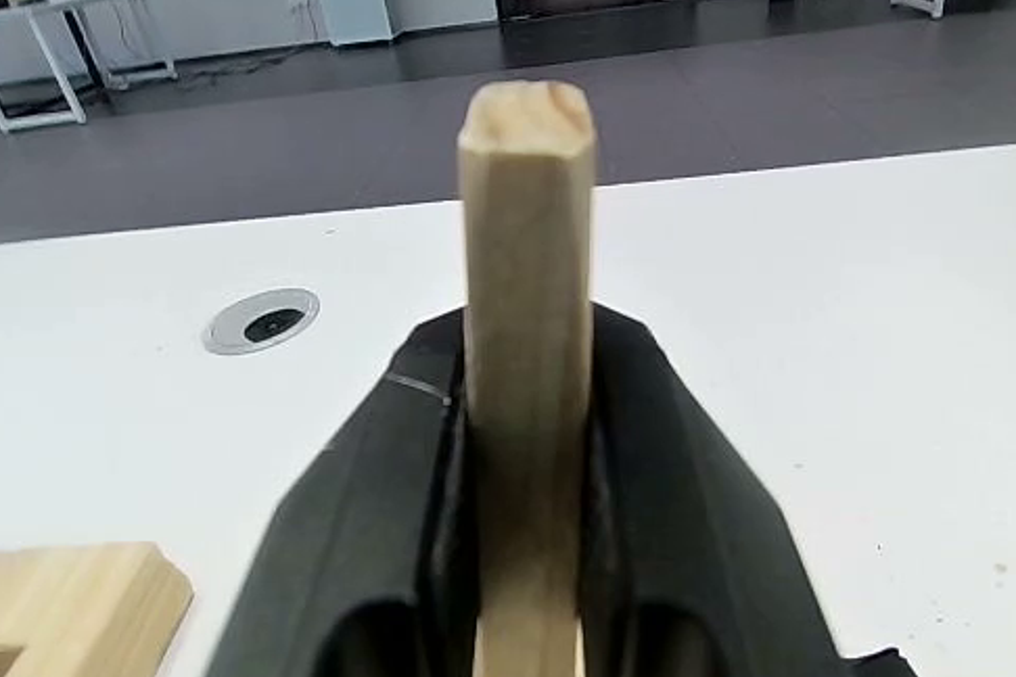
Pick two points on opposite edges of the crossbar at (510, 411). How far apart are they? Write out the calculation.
Physical span ~ 1.3 cm
Edges: (467, 411), (588, 411)
Span in pixels = 588 - 467 = 121 px
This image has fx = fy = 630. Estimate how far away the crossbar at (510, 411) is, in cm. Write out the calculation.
Distance = focal length * physical span / span in pixels = 630 * 1.3 / 121 = 6.8 cm
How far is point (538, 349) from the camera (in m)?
0.066
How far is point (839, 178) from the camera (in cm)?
40.8
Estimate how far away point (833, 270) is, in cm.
31.4
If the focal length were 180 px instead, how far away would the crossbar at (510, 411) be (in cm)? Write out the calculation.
Distance = focal length * physical span / span in pixels = 180 * 1.3 / 121 = 1.9 cm
